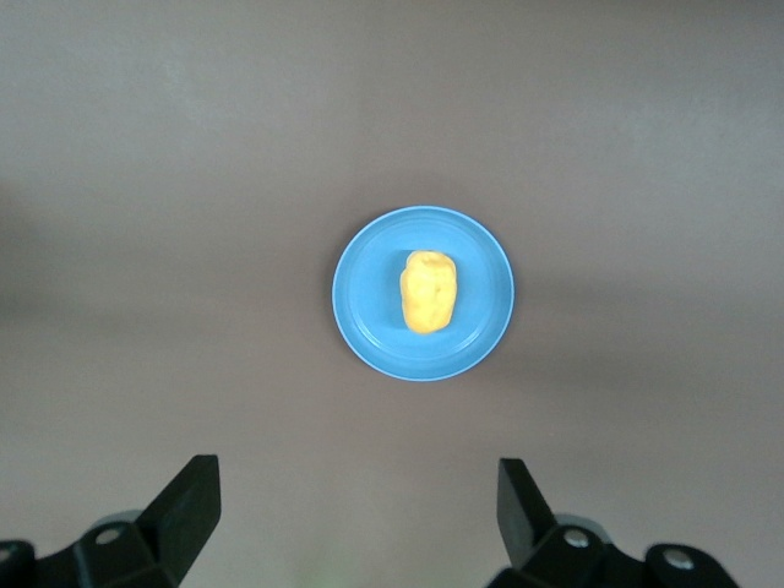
Give the pixel coordinates of the potato. Answer: [429, 292]
Is the robot's tool lined up with the plate near [366, 295], allowing 50 millimetres of error? Answer: Yes.
